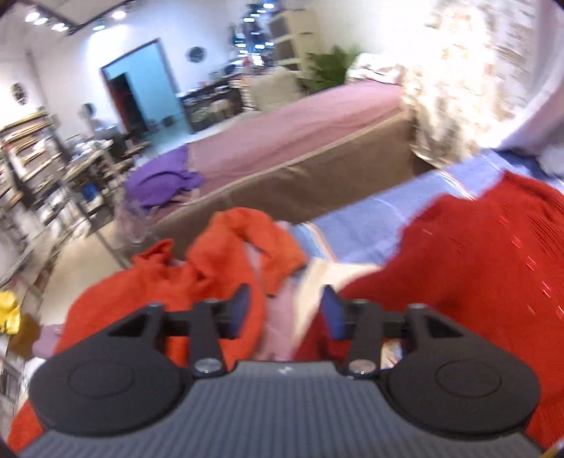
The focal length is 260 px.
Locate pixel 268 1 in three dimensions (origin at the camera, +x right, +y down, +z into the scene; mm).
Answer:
(-187, -2525, 2126)

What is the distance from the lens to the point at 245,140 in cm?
100.1

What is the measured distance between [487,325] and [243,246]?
38.8cm

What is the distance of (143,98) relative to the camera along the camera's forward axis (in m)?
3.768

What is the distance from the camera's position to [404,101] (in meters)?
0.959

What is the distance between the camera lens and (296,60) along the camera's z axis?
2.123 m

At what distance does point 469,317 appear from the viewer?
0.244 m

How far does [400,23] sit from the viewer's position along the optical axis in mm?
1203

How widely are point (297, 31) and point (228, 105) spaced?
2365 millimetres

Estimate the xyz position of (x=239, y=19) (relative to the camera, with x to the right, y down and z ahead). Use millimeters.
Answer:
(-727, -3284, 3152)

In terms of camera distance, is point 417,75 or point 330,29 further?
point 330,29

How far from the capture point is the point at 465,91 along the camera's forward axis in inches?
27.62

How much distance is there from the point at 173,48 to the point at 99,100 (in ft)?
5.203

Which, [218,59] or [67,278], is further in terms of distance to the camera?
[218,59]

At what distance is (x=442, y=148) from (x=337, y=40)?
1.608 meters

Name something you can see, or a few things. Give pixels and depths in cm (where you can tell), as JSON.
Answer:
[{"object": "crumpled orange garment", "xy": [211, 267], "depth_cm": 39.4}, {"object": "pale pink cloth", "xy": [279, 335], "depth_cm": 31.9}, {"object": "pink cover", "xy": [299, 116], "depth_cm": 108.8}, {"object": "purple cloth", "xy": [162, 180]}]

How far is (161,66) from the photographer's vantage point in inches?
141.34
